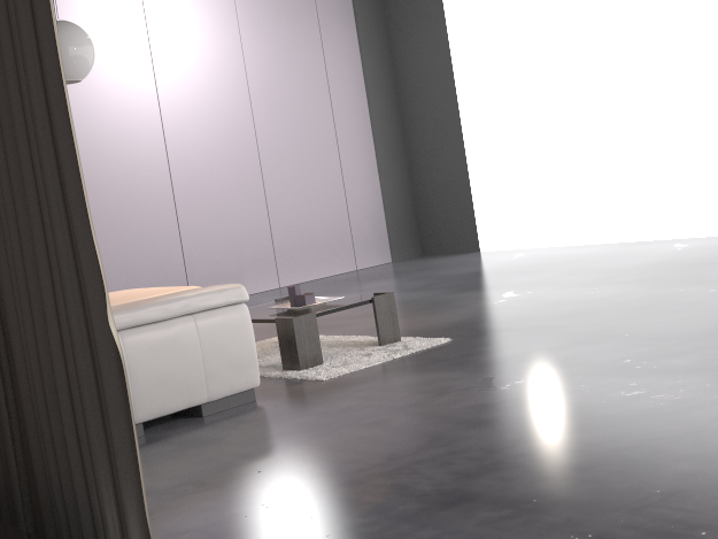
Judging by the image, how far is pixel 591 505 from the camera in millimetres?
2615

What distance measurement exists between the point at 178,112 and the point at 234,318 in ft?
16.7

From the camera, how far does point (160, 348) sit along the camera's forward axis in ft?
14.0

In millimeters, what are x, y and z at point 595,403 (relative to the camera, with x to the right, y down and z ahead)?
(835, 473, 3613)

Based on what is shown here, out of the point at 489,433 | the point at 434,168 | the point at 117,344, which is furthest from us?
the point at 434,168

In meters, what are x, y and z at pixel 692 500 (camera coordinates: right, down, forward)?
(0.82, 0.57, 2.54)

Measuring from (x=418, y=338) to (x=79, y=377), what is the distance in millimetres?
3539

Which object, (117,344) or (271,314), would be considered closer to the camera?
(117,344)

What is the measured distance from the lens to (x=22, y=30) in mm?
2061

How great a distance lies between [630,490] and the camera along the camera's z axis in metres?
2.68

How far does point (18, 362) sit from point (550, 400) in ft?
6.72

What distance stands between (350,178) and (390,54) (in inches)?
60.0

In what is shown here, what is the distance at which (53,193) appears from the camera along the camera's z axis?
2.09m

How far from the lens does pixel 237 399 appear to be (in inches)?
179

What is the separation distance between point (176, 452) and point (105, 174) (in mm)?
5292

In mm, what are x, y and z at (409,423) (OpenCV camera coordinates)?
(185, 561, 3753)

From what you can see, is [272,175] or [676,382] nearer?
[676,382]

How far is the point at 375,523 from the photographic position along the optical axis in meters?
2.73

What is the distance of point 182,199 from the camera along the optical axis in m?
9.21

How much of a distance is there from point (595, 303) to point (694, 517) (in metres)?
3.51

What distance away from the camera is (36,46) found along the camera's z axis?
206 cm

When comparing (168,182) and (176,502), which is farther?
(168,182)

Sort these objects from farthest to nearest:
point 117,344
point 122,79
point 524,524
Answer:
point 122,79, point 524,524, point 117,344
